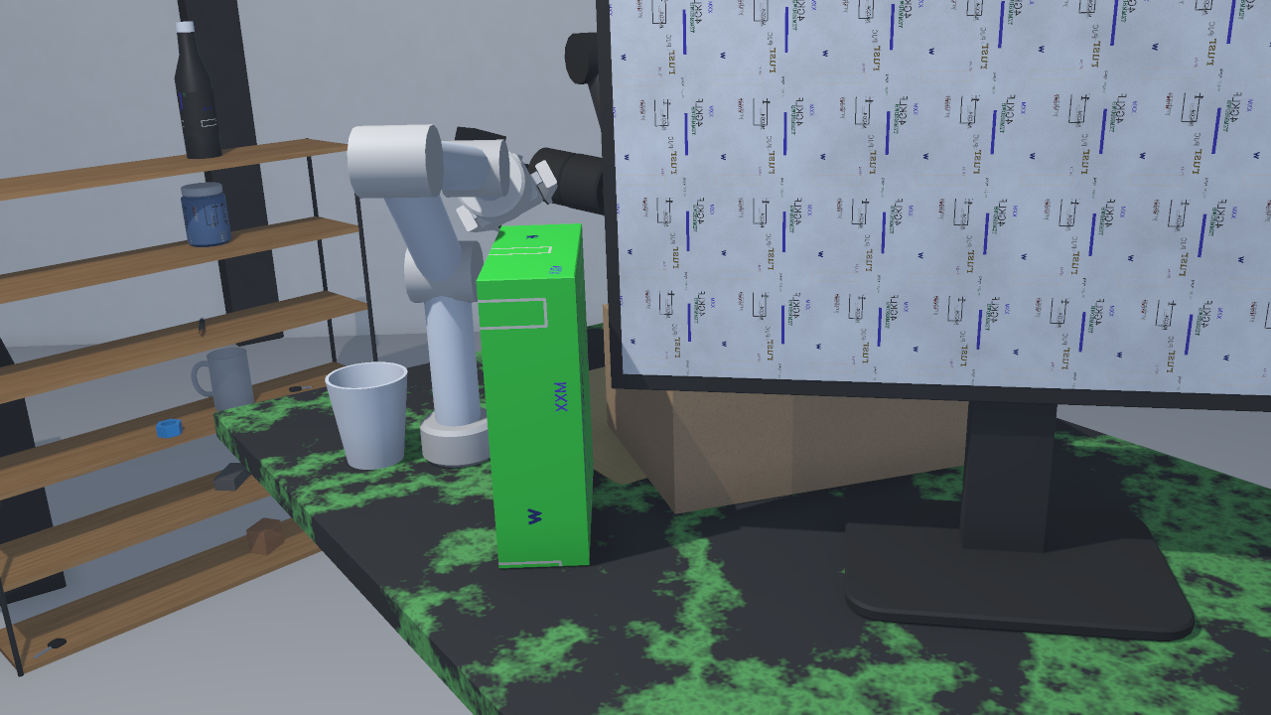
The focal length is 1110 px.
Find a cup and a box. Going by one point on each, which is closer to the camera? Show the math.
Cup: at (370, 412), depth: about 95.9 cm
Box: at (537, 394), depth: about 76.5 cm
Comparison: 76.5 < 95.9
Answer: box
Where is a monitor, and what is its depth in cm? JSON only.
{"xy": [951, 254], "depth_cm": 72.1}
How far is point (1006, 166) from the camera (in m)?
0.697
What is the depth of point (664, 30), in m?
0.709
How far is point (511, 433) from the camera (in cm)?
77.4
